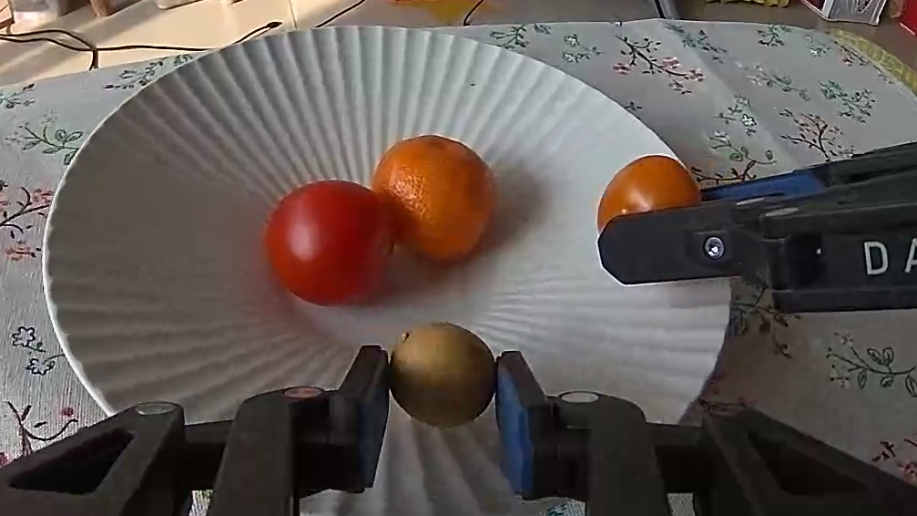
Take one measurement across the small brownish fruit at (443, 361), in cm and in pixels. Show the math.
Physical size ≈ 2.3 cm
Endpoints: (443, 323), (443, 428)
Size in pixels = 428 - 323 = 105 px
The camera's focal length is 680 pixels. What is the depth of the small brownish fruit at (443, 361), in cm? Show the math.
Depth = focal length · physical size / size in pixels = 680 · 2.3 / 105 = 14.9 cm
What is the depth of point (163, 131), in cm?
22.0
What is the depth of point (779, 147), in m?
0.311
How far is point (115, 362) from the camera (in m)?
0.148
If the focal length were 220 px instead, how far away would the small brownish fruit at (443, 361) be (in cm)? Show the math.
Depth = focal length · physical size / size in pixels = 220 · 2.3 / 105 = 4.8 cm
